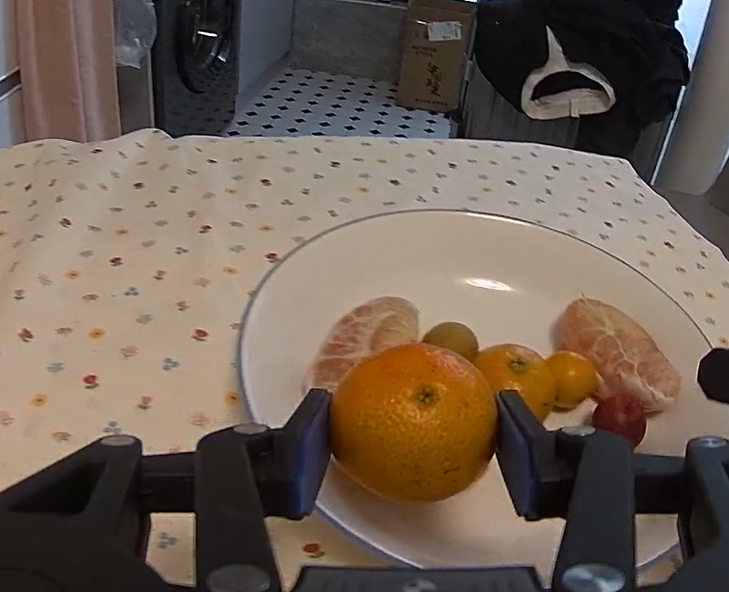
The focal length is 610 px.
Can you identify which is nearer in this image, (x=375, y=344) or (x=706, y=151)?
(x=375, y=344)

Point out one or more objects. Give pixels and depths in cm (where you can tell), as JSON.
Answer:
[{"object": "small red fruit", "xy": [621, 421]}, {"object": "white plate", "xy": [532, 279], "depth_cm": 30.5}, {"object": "flowered tablecloth", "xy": [16, 287], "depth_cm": 27.6}]

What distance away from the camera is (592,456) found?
0.091 meters

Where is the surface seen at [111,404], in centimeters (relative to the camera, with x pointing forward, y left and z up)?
(24.3, 10.9, -4.7)

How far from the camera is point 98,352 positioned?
265mm

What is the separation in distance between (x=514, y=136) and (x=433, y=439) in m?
1.127

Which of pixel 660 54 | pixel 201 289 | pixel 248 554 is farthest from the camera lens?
pixel 660 54

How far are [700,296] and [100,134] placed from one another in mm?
1204

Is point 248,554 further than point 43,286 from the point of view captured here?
No

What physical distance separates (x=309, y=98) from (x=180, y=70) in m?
0.875

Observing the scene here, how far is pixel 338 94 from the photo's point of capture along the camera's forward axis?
248.4cm

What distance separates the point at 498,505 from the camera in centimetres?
21.8

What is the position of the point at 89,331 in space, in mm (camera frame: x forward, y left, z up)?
(274, 134, -18)

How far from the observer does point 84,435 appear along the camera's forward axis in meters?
0.229

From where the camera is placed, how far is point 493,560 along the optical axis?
0.195 meters

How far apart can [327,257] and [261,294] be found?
4.5 centimetres

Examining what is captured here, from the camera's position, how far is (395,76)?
2.601 m

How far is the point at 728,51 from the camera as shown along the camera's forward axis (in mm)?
999
